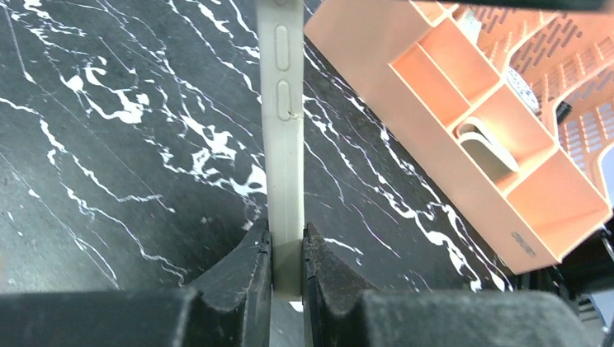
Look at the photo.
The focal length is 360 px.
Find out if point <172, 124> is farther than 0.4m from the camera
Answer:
No
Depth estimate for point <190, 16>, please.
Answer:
0.261m
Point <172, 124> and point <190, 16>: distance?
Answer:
0.102m
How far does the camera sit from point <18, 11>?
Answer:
0.183m
